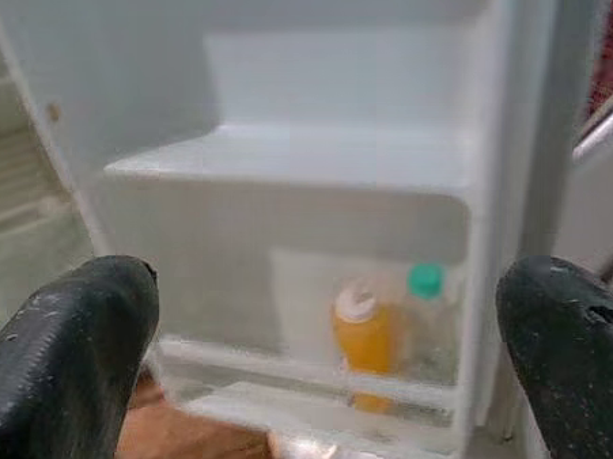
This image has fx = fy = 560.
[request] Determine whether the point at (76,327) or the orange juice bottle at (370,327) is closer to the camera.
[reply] the point at (76,327)
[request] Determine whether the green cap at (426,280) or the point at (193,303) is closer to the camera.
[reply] the green cap at (426,280)
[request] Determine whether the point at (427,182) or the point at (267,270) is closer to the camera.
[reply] the point at (427,182)
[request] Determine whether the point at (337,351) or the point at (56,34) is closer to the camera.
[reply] the point at (56,34)
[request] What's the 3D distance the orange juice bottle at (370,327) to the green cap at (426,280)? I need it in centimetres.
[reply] 8.1cm
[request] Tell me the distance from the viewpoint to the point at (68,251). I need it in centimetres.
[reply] 75.2cm
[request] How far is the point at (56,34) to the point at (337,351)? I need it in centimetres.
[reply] 41.8cm
